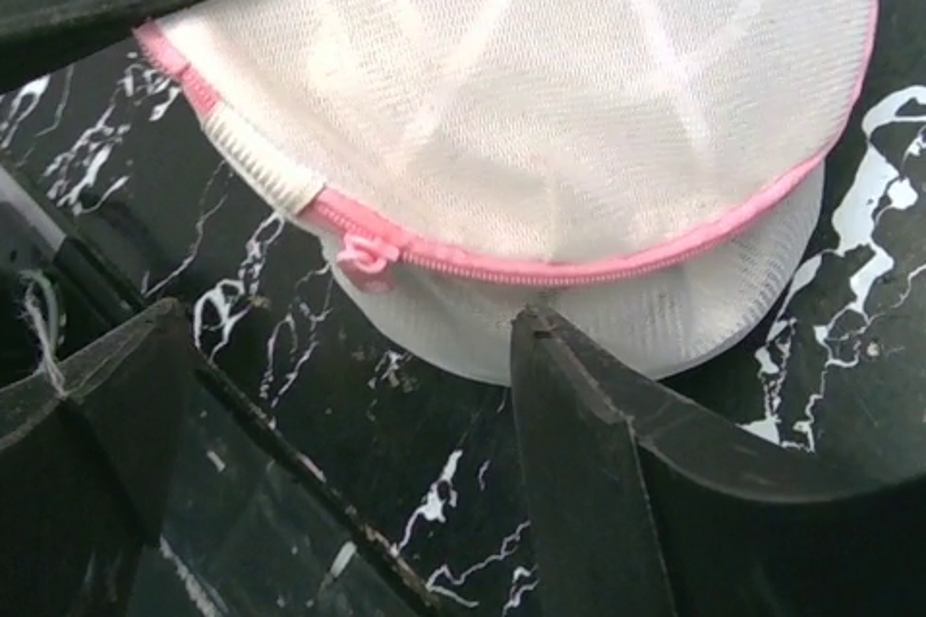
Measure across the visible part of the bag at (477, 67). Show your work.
True size ≈ 14.1 cm
Opposite edges: (163, 67), (865, 67)
Size in pixels = 865 - 163 = 702 px
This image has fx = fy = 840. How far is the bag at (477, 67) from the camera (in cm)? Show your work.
Depth = focal length · true size / size in pixels = 840 · 14.1 / 702 = 16.9 cm
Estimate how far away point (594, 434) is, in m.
0.087
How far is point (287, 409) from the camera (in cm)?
33.7
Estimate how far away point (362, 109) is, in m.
0.159
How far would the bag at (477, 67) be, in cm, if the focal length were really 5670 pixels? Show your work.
Depth = focal length · true size / size in pixels = 5670 · 14.1 / 702 = 113.9 cm
